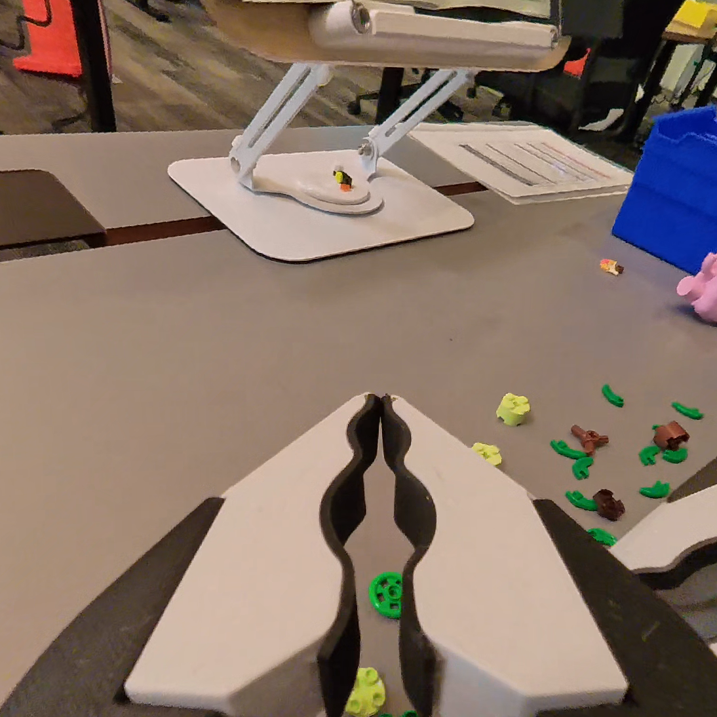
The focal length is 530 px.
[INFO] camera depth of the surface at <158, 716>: 6 centimetres
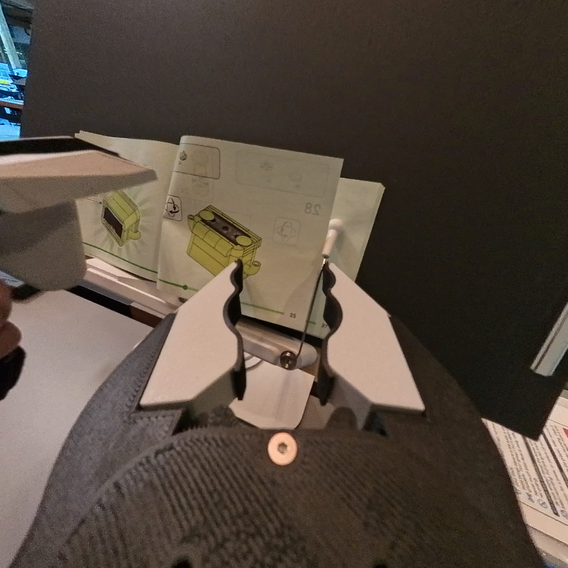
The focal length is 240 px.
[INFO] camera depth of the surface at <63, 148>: 13 centimetres
